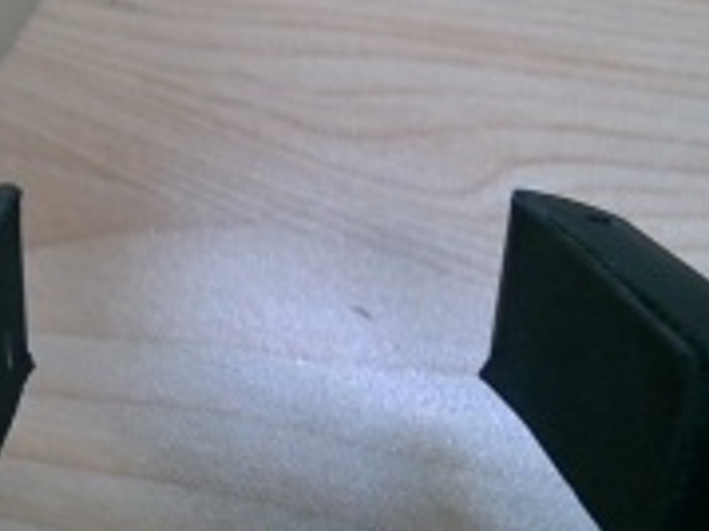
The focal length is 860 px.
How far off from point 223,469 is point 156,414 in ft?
0.043

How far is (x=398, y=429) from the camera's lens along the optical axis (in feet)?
0.432

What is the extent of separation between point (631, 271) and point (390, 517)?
0.187ft

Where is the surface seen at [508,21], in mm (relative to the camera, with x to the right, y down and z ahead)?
(29, -47, 170)

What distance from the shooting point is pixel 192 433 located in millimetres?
128

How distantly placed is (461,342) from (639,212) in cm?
3.9

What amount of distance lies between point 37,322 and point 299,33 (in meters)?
0.075

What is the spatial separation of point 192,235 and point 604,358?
77 millimetres

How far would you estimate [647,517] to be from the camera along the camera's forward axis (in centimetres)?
8.0

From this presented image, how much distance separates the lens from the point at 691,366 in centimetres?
7.4

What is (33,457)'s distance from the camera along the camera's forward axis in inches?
4.88

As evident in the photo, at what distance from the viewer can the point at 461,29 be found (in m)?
0.169

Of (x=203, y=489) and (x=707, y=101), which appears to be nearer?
(x=203, y=489)

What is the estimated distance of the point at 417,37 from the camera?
167 mm

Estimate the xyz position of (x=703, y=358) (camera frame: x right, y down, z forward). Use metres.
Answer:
(0.026, 0.007, 0.074)

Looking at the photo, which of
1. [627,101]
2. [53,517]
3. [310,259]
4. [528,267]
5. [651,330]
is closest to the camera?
[651,330]

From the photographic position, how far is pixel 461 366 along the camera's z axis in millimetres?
137

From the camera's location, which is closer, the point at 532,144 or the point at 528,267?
the point at 528,267

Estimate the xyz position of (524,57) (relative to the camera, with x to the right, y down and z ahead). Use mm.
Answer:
(31, -39, 166)

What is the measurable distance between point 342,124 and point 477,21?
0.036m

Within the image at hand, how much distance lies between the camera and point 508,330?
0.340 ft

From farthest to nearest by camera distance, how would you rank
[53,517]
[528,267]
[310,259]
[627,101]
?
[627,101] > [310,259] > [53,517] > [528,267]

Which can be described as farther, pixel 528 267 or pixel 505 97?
pixel 505 97
